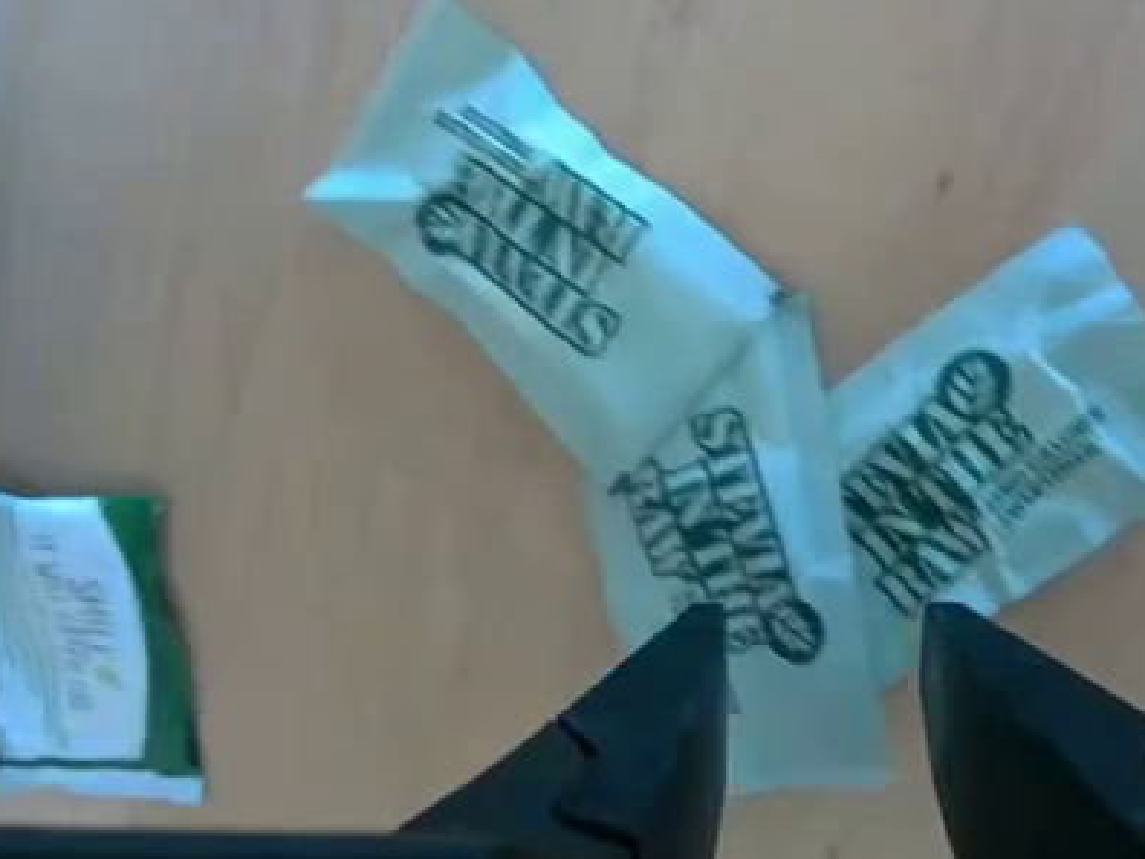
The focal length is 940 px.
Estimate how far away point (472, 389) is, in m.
0.13
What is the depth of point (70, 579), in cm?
15.0
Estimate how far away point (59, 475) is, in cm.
15.0
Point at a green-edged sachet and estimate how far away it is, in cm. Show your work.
Location: (65, 646)
Endpoints: (57, 496), (97, 797)
Apparent size = √((97 - 57)² + (797 - 496)²) = 304 px
True size ≈ 5.2 cm
Depth = focal length · true size / apparent size = 940 · 5.2 / 304 = 16.1 cm
